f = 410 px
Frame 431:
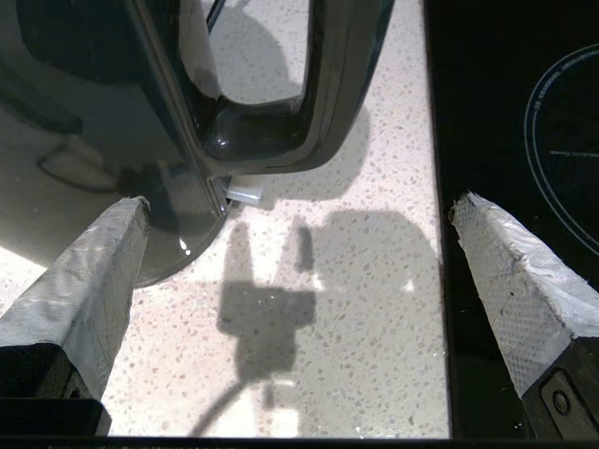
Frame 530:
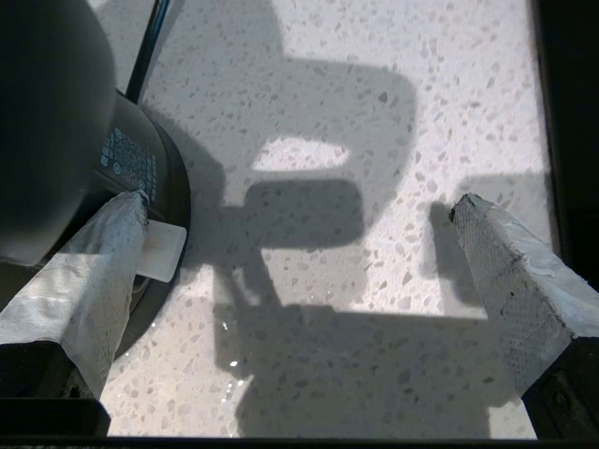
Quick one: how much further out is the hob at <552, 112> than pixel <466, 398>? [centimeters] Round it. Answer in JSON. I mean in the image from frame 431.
{"estimate_cm": 7}
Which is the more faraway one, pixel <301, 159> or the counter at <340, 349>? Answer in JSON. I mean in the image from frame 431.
{"estimate": "counter at <340, 349>"}
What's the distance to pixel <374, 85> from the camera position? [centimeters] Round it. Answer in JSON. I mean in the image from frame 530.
{"estimate_cm": 18}
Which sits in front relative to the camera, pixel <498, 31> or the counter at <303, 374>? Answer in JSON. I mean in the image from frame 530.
{"estimate": "counter at <303, 374>"}
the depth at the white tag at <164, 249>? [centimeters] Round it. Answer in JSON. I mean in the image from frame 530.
{"estimate_cm": 12}
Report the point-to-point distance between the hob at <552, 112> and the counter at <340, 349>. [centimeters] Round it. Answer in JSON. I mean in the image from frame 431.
{"estimate_cm": 23}
